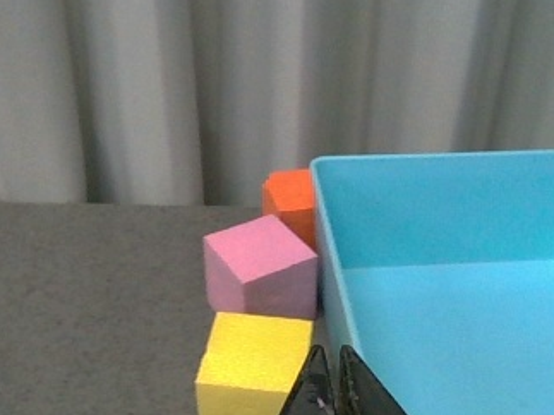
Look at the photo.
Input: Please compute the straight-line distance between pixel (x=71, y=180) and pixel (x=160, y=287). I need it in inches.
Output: 6.5
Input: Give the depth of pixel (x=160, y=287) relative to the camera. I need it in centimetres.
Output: 54.1
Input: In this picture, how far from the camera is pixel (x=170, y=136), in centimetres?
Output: 59.9
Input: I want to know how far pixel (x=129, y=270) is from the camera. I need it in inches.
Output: 22.1
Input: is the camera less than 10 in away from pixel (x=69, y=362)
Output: No.
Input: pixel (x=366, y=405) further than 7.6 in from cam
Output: No.
